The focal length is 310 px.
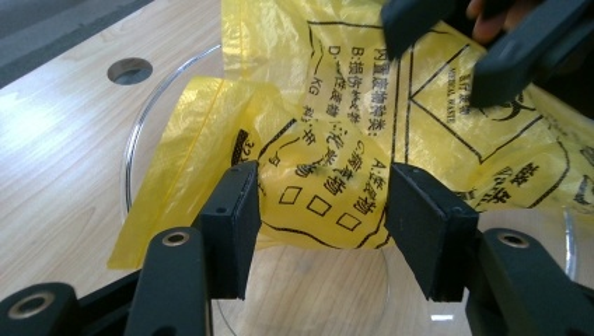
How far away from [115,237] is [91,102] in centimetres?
16.4

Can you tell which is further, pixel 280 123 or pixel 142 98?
pixel 142 98

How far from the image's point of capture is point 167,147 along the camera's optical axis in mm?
114

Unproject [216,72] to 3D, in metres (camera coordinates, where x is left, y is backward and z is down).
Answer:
(0.097, -0.367, -0.116)

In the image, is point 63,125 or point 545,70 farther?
point 63,125

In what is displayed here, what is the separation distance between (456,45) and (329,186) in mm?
97

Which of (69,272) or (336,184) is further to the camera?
(69,272)

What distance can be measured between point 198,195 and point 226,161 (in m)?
0.017

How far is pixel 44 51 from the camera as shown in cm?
132.2

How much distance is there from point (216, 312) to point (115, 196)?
5.30 inches

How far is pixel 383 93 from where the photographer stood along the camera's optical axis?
15.1 cm

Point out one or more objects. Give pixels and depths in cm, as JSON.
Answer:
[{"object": "bag", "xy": [329, 161], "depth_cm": 12.8}]

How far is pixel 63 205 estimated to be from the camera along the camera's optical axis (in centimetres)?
25.3

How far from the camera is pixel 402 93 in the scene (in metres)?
0.150

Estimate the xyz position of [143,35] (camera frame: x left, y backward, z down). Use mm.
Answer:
(200, -394, -173)

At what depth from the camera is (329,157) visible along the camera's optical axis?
0.129 metres

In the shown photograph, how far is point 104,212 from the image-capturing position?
0.253m

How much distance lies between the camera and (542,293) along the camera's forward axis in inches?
2.11
